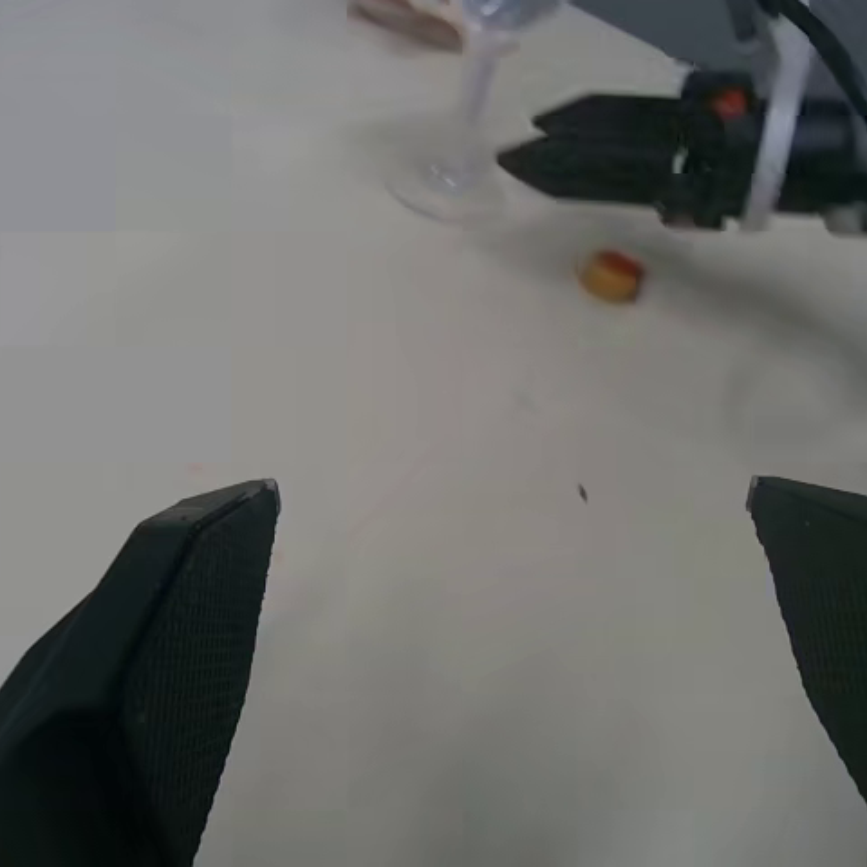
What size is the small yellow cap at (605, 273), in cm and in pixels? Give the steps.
Physical span ≈ 3.0 cm
Opposite edges: (583, 262), (639, 290)
Apparent span = sqrt((639 - 583)^2 + (290 - 262)^2) = 63 px
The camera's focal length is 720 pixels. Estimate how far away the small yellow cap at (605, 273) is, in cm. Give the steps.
Distance from the camera = focal length * physical span / apparent span = 720 * 3.0 / 63 = 34.3 cm
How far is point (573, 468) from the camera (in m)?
0.259
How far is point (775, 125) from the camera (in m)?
0.260
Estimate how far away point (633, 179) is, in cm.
28.4
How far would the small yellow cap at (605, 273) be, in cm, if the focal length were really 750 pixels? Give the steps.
Distance from the camera = focal length * physical span / apparent span = 750 * 3.0 / 63 = 35.7 cm
